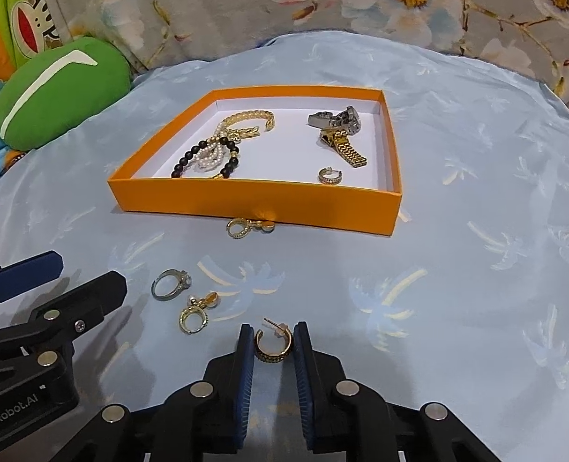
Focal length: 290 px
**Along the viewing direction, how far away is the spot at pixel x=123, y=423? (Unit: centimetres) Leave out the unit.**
5.4

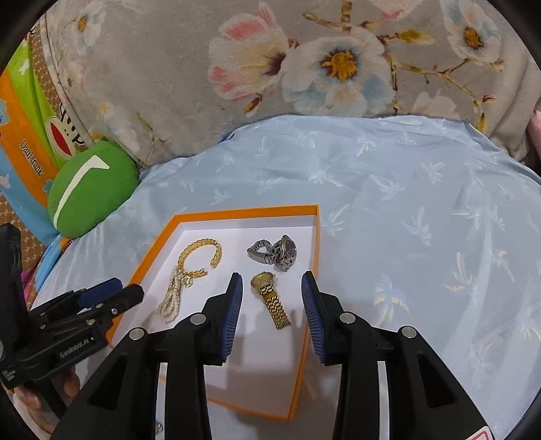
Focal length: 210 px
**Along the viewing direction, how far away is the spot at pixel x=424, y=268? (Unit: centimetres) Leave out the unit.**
16.3

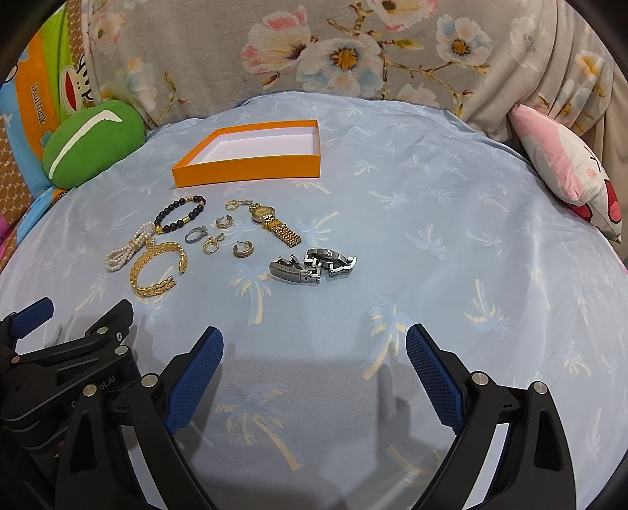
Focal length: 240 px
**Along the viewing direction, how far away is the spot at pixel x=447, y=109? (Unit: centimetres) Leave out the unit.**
50.8

